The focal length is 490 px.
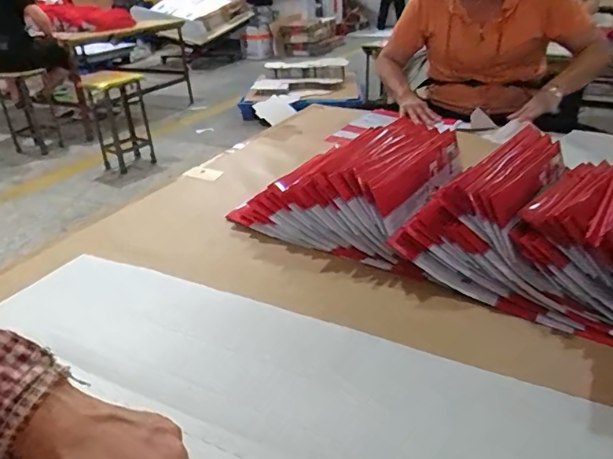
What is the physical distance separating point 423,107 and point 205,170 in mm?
648

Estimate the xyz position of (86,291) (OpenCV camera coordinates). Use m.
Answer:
(-0.318, 0.090, 0.700)

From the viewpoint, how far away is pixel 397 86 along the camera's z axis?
151.3 cm

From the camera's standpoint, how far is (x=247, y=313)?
2.042 feet

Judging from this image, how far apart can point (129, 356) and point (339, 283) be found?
300mm

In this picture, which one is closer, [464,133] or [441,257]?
[441,257]

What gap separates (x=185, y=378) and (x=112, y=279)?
187 mm

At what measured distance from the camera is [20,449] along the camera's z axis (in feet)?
0.851

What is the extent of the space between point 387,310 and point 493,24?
3.607 feet

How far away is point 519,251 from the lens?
60.2 centimetres

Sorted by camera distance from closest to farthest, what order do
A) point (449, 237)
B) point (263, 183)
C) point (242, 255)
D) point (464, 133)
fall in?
1. point (449, 237)
2. point (242, 255)
3. point (263, 183)
4. point (464, 133)

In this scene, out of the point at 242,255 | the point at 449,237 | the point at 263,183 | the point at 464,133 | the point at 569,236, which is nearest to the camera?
the point at 569,236

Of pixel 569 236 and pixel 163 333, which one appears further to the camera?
pixel 163 333

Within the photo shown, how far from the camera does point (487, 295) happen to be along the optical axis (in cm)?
61.3

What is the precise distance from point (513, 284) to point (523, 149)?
0.948 ft

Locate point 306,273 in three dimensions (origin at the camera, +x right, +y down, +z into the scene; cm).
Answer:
(-0.1, 6.4, 70.0)

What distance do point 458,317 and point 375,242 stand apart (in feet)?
0.509

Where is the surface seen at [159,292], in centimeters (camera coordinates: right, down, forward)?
(-20.2, 8.7, 66.8)

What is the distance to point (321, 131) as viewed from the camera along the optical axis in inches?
49.76

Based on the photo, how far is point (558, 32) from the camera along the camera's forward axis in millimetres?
1177

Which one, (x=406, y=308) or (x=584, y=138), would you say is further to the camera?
(x=584, y=138)

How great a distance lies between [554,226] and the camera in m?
0.588

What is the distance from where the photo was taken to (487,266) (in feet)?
2.018
